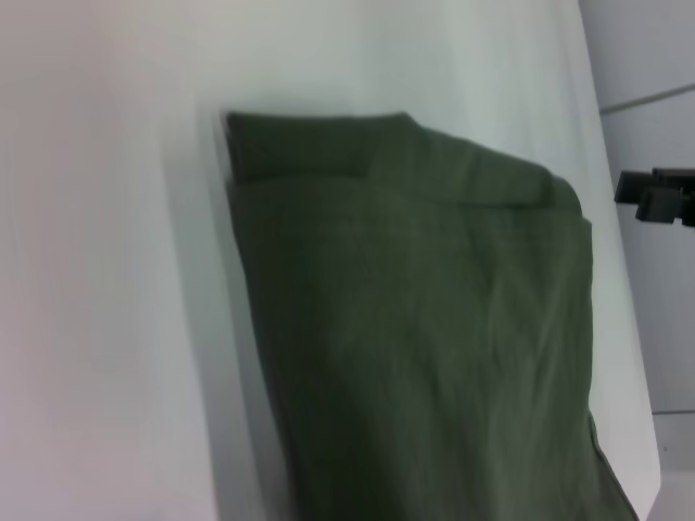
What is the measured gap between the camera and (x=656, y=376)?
79.4cm

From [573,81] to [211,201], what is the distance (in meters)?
0.559

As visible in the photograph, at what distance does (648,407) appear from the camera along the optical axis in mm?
742

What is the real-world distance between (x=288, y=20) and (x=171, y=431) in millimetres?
183

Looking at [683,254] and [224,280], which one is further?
[683,254]

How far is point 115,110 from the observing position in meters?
0.231

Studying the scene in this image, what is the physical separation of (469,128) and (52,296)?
29.3cm

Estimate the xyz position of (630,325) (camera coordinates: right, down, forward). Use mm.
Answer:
(318, 66, 731)

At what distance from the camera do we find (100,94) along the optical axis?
0.745 feet

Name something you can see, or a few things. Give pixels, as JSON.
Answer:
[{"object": "folded shirt", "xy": [434, 325]}]

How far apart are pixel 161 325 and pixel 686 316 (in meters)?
0.714

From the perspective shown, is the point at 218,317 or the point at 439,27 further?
the point at 439,27

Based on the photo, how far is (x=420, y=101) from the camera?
375 millimetres

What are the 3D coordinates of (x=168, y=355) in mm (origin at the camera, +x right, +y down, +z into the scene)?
(-60, 32, 234)

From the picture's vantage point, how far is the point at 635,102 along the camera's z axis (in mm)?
793

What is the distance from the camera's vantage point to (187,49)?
259mm

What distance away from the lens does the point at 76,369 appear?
20.5 cm

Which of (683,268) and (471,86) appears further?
(683,268)
